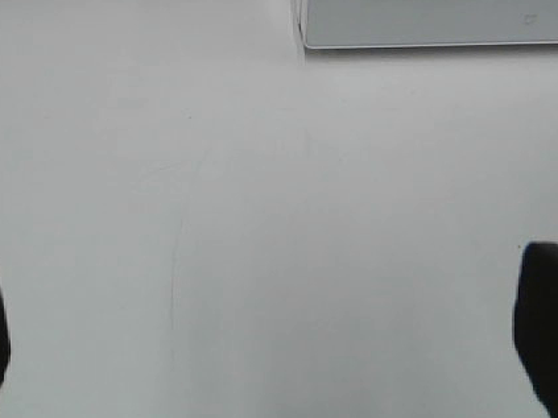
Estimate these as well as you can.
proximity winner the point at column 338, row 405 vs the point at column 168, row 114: the point at column 338, row 405
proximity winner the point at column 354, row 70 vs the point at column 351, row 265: the point at column 351, row 265
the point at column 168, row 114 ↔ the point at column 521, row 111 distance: 27.5 cm
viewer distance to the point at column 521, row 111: 50.7 cm
